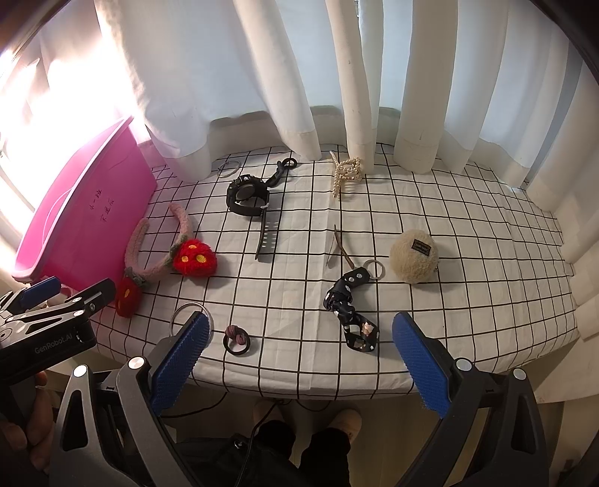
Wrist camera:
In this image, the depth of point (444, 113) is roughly 26.7 centimeters.
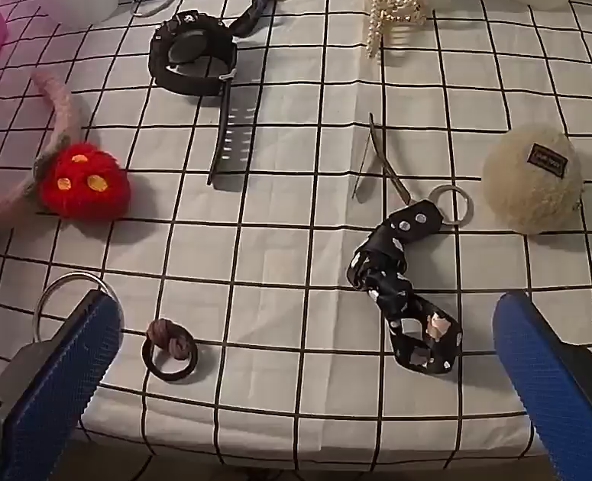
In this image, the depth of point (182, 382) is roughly 27.4 centimeters.
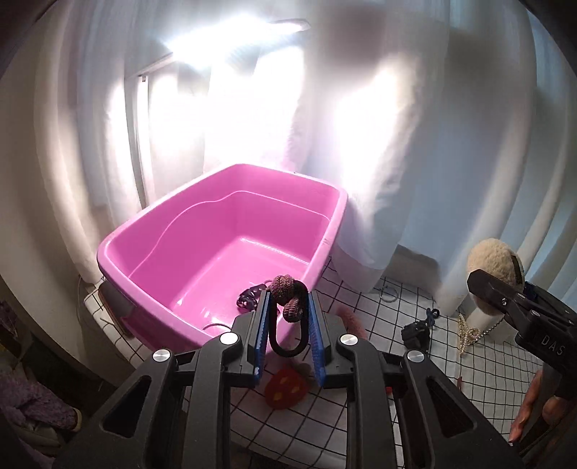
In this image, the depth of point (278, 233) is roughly 49.5 centimeters.
